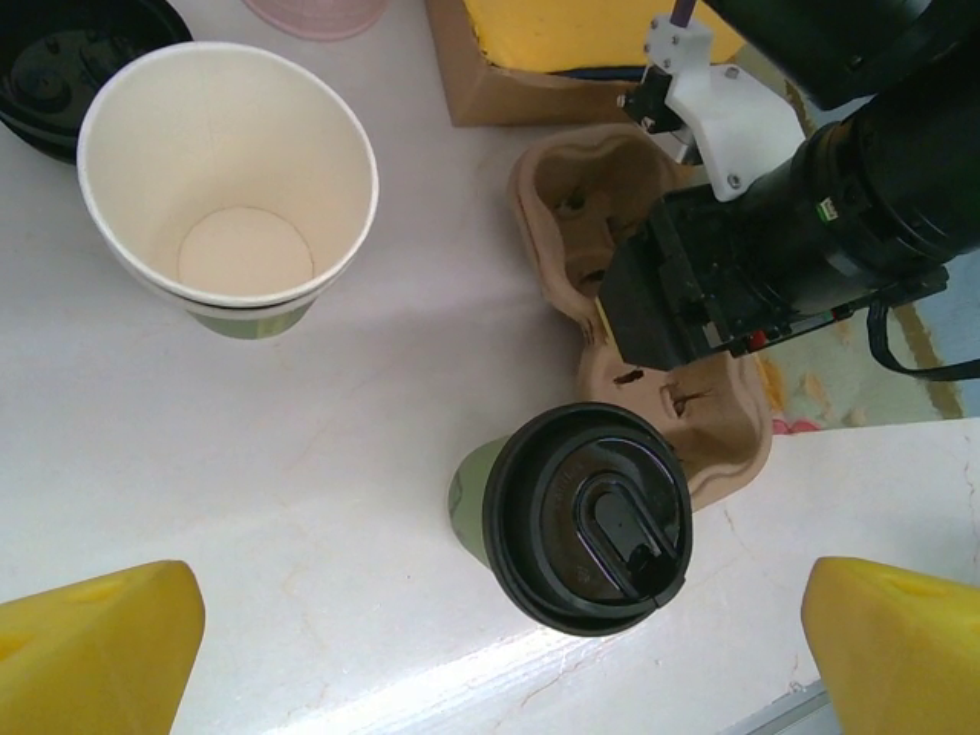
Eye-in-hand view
To reach the lidless green cup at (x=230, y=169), which way would the black lid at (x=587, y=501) need to slide across the image, right or left? Answer: left
To get the black lid onto the lidless green cup, is the required image direction down or up? Answer: up
The black lid narrower than 2 inches? (Y/N) Answer: N
